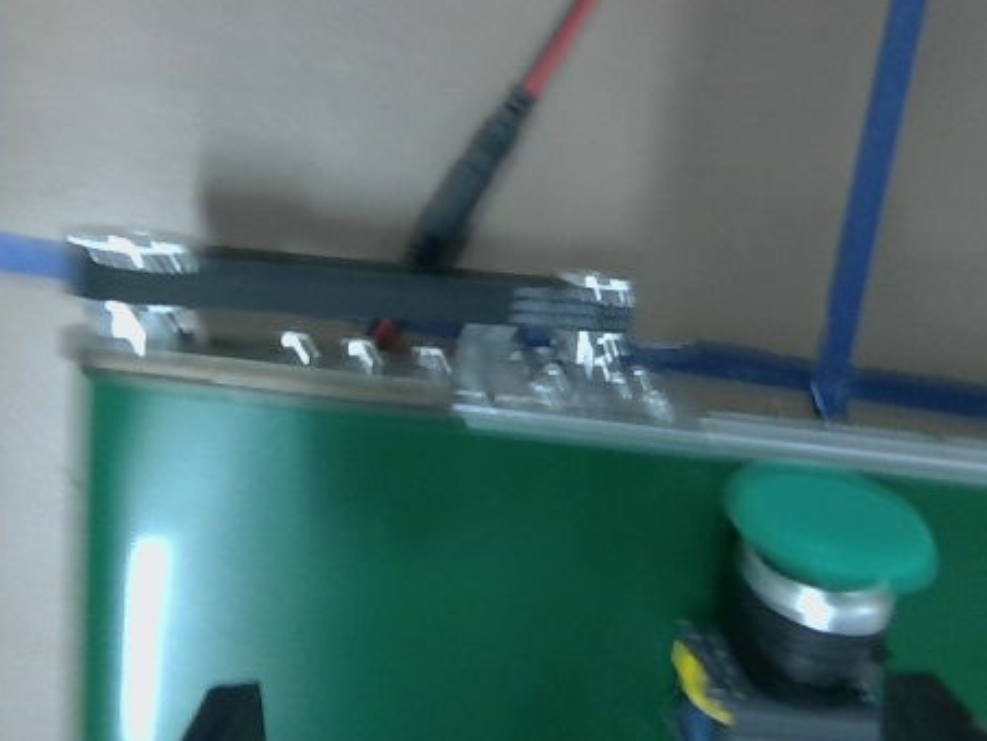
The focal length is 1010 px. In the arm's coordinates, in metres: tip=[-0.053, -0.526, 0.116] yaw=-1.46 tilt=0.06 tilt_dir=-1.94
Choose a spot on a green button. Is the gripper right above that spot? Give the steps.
Green button: pixel (839, 532)
Going straight down, the gripper lands at: (531, 569)
Gap right in the image ~ 0.065 m
Gap up in the image ~ 0.008 m
Image right, in the arm's axes = (cos(yaw), sin(yaw)) = (cos(-1.46), sin(-1.46)) = (0.111, -0.994)
Image up, in the arm's axes = (-sin(yaw), cos(yaw)) = (0.994, 0.111)
Move = gap right * image right + gap up * image up = 0.065 * (0.111, -0.994) + 0.008 * (0.994, 0.111) = (0.015, -0.064) m
Goal = tip + move = (-0.053, -0.526) + (0.015, -0.064) = (-0.038, -0.590) m
Length of the move = sqrt(0.015**2 + (-0.064)**2) = 0.066 m
Lined up (within 0.02 m)? 0.066 >= 0.02, so no
